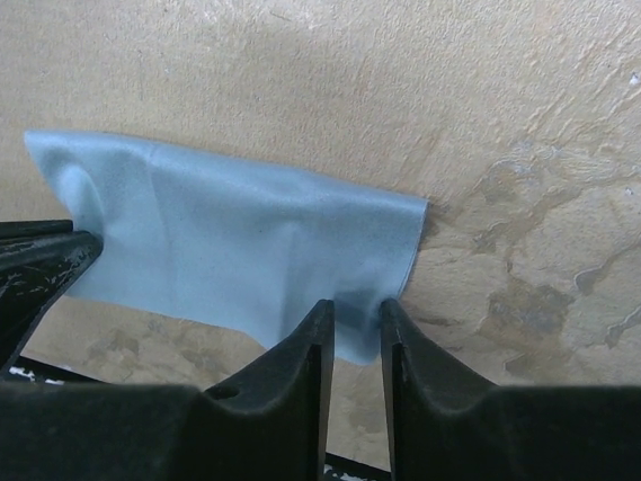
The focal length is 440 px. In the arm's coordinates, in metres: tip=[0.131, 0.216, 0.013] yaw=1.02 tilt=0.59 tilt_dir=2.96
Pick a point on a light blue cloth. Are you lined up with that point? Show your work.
Light blue cloth: pixel (220, 240)
Going straight down, the gripper lands at: (359, 306)
Error right in the image ≈ -0.049 m
Error up in the image ≈ 0.020 m
Image right, in the arm's axes = (cos(yaw), sin(yaw)) = (cos(1.02), sin(1.02)) = (0.523, 0.852)
Image up, in the arm's axes = (-sin(yaw), cos(yaw)) = (-0.852, 0.523)
Move = error right × image right + error up × image up = -0.049 × (0.523, 0.852) + 0.020 × (-0.852, 0.523) = (-0.043, -0.031) m
Target = tip + move = (0.131, 0.216) + (-0.043, -0.031) = (0.088, 0.185) m
Distance to move = √((-0.043)² + (-0.031)²) = 0.053 m
Lined up (within 0.02 m)? 0.053 ≥ 0.02, so no
